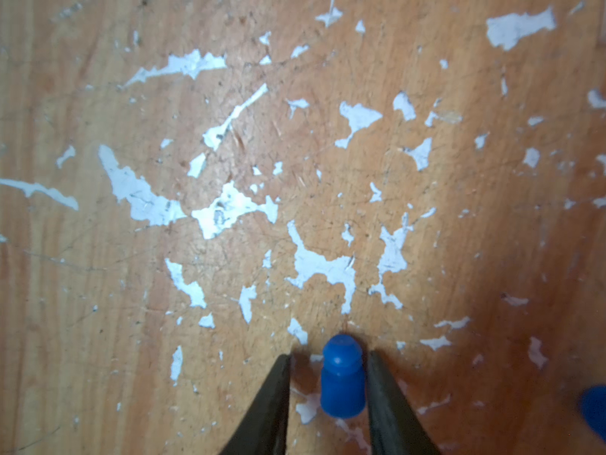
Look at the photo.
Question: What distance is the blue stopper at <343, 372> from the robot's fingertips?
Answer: Around 11 mm

